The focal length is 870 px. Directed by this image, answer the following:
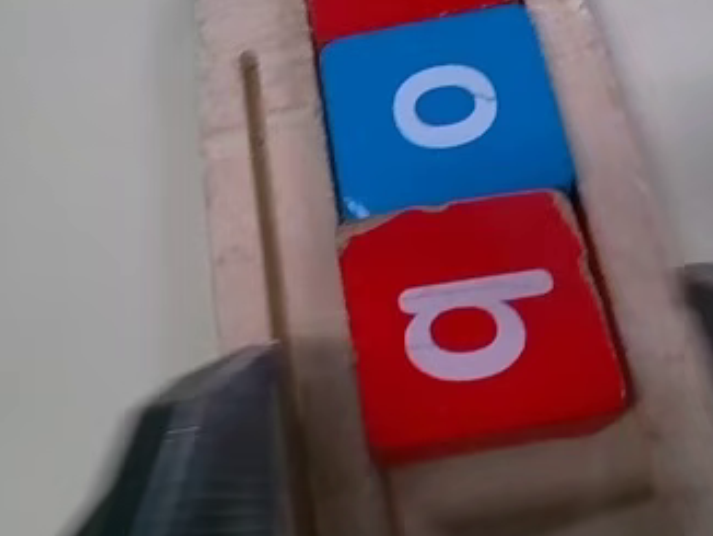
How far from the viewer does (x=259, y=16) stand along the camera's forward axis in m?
0.135

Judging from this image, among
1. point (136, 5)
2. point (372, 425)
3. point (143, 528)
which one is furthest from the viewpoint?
point (136, 5)

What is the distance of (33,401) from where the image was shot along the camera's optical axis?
0.382ft

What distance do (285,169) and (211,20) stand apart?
0.100 feet

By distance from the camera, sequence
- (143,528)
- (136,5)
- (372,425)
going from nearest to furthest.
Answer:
(143,528) → (372,425) → (136,5)

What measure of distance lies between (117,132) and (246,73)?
0.022 meters

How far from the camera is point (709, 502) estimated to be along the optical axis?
99mm

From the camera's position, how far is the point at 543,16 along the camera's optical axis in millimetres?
129

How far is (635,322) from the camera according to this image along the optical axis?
10.9 centimetres

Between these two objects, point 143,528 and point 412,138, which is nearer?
point 143,528

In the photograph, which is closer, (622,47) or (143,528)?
(143,528)

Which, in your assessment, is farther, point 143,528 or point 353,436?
point 353,436

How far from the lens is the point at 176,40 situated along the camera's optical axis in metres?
0.140

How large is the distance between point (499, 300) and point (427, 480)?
2.4cm

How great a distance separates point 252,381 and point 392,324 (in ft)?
0.061

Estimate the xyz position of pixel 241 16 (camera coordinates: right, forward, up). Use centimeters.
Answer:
(-1.8, 13.5, 3.9)

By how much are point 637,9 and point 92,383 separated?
0.098 meters

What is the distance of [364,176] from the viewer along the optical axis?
0.117m

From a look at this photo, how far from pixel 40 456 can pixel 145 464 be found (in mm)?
42

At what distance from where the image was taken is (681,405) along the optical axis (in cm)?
10.5

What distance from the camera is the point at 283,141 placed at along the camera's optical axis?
125 mm

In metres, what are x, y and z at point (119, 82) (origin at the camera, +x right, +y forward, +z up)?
(-0.037, 0.137, 0.029)

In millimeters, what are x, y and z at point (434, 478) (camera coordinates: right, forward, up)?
(10, 104, -26)
